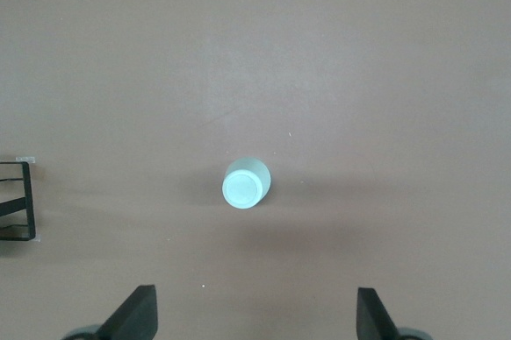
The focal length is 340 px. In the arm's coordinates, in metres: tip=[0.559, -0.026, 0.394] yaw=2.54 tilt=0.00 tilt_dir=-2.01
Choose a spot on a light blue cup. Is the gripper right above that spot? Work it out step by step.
Light blue cup: pixel (247, 183)
Spot straight below the gripper: (274, 181)
Gap right in the picture ~ -0.036 m
Gap up in the picture ~ 0.009 m
Picture right, in the arm's axes = (cos(yaw), sin(yaw)) = (cos(2.54), sin(2.54)) = (-0.824, 0.566)
Picture up, in the arm's axes = (-sin(yaw), cos(yaw)) = (-0.566, -0.824)
Move = gap right * picture right + gap up * picture up = -0.036 * (-0.824, 0.566) + 0.009 * (-0.566, -0.824) = (0.025, -0.028) m
Goal = tip + move = (0.559, -0.026) + (0.025, -0.028) = (0.584, -0.054) m
Distance to move = sqrt(0.025**2 + (-0.028)**2) = 0.038 m
Lined up (within 0.02 m)? 0.038 >= 0.02, so no
